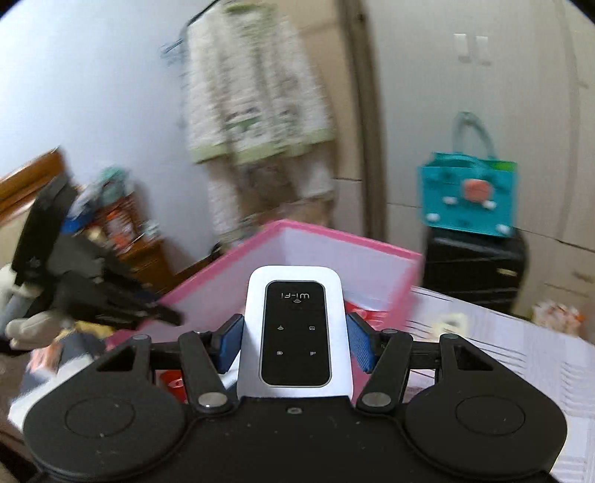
What's the range from the camera to point (501, 332) (millimeters)?

around 292 mm

Range to point (452, 150) (millimeters)?

around 775 mm

Let me know the depth of point (526, 290). Measure in millimeters.

around 806 mm

What's the depth to point (110, 206) (millimeters)?

around 1079 mm

Give me the direct distance from point (501, 332) to point (526, 290). Measure in millimeters.

around 817 mm

Quick sanity check: point (160, 81) more than 2000 mm out from the camera?

no

Checking: how far is point (452, 150) from point (159, 83) (millimeters)?

around 1376 mm

Does the gap between the lens and point (359, 256) exceed 600 mm?

no

